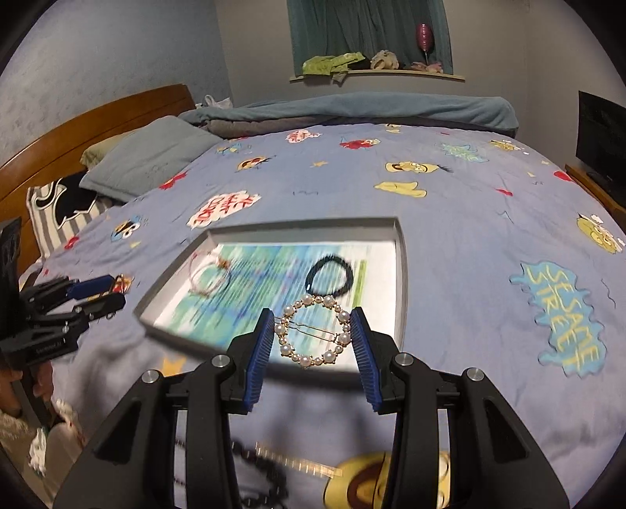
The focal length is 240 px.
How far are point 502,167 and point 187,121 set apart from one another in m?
1.578

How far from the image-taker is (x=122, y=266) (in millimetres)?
389

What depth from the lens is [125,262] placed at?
396 millimetres

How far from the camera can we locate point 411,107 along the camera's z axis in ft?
2.882

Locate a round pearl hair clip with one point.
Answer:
[313,331]

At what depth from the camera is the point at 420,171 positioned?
47.2 cm

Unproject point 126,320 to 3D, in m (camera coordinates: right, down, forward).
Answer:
(-0.269, 0.093, 0.267)

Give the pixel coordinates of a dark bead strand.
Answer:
[269, 474]

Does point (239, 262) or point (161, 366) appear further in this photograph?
point (239, 262)

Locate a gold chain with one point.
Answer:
[297,464]

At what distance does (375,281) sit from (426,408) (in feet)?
0.655

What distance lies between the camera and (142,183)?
70.2 centimetres

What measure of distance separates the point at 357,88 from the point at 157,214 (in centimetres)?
203.8

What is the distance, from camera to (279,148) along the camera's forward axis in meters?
0.807

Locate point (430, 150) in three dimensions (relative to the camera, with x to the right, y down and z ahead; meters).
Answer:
(0.348, -0.307, 0.584)

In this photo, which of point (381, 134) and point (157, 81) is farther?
point (157, 81)

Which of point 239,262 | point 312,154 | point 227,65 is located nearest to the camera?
point 239,262

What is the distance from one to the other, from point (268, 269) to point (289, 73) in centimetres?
229.2

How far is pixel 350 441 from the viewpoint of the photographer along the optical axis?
0.132m

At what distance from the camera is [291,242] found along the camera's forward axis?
33.3cm
